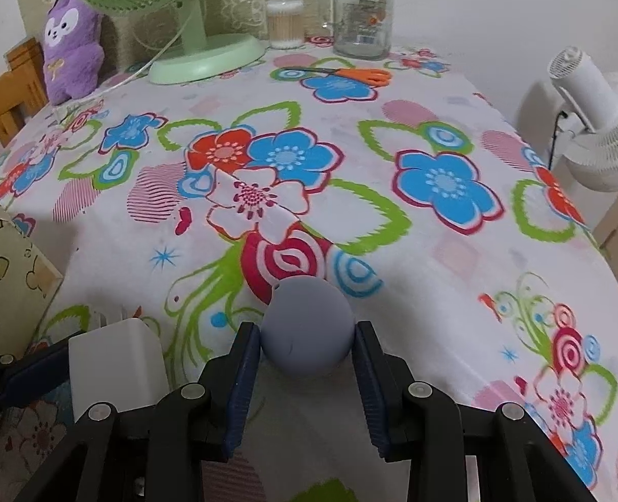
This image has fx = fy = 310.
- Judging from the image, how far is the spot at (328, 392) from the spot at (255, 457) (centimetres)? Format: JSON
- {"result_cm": 4.1}
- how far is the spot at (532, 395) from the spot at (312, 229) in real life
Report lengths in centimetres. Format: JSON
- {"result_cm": 14.6}
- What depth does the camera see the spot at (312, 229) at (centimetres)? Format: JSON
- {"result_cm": 17.2}
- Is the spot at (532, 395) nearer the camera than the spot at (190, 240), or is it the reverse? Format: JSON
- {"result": "spot at (532, 395)"}
